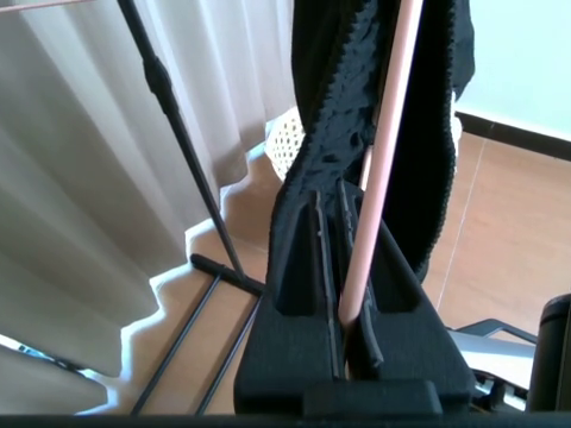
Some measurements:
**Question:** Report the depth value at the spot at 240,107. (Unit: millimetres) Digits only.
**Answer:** 1292

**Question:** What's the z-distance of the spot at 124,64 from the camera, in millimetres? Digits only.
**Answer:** 802

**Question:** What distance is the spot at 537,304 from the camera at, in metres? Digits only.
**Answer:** 1.125

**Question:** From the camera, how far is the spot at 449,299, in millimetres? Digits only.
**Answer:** 1160

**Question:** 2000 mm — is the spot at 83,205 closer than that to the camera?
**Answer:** yes

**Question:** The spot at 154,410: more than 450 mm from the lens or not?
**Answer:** yes

